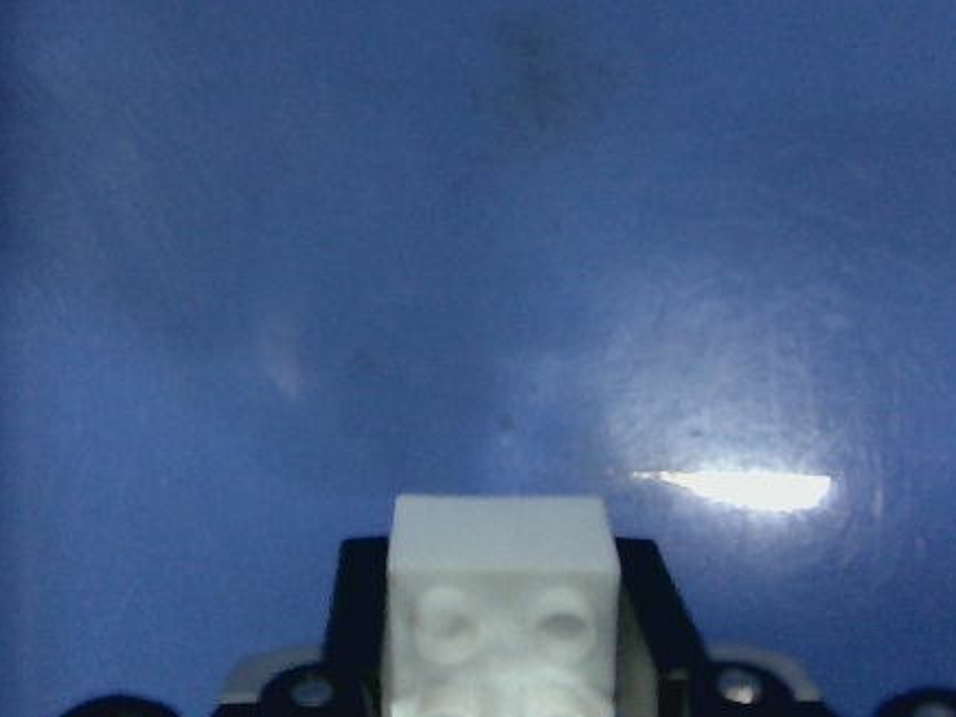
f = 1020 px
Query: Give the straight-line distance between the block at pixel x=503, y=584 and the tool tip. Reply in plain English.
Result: The separation between the fingertips and the block at pixel x=503, y=584 measures 2.8 cm.
